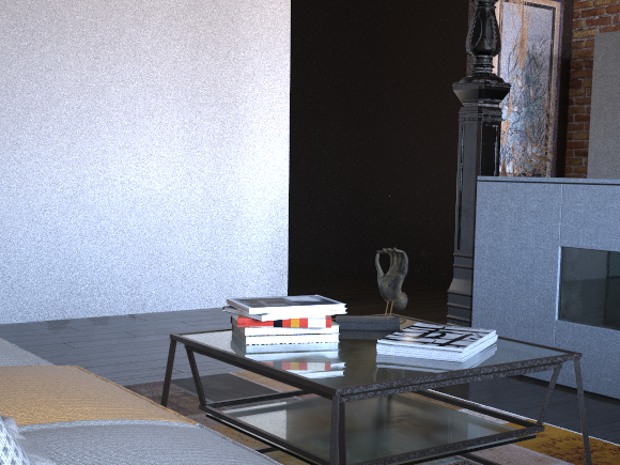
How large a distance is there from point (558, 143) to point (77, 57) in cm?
390

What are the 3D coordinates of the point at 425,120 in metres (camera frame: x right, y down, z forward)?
(0.89, -0.85, 7.27)

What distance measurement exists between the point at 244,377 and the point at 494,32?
1939mm

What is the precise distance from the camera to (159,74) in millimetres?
5574

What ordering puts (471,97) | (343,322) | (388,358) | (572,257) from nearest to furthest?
(388,358), (343,322), (572,257), (471,97)

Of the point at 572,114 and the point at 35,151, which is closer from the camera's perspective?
the point at 35,151

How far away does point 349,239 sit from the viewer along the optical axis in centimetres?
813

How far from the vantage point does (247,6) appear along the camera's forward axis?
5869 millimetres

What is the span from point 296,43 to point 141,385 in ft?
18.3

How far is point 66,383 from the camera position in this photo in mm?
1998

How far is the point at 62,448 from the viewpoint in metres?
1.43

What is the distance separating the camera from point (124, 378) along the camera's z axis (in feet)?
12.6

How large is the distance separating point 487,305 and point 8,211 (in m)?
2.63

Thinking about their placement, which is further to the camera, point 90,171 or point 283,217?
point 283,217

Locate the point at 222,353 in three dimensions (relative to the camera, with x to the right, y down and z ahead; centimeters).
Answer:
(-21, 29, 229)

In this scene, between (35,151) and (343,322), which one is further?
(35,151)

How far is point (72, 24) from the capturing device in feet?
17.3

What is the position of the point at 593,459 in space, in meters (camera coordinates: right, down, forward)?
(0.85, 0.68, 2.76)

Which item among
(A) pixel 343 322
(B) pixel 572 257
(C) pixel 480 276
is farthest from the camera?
(C) pixel 480 276

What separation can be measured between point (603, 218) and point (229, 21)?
3.00 m

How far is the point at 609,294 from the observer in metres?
3.56

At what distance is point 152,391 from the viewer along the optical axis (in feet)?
11.7

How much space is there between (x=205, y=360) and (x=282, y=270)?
1949 mm
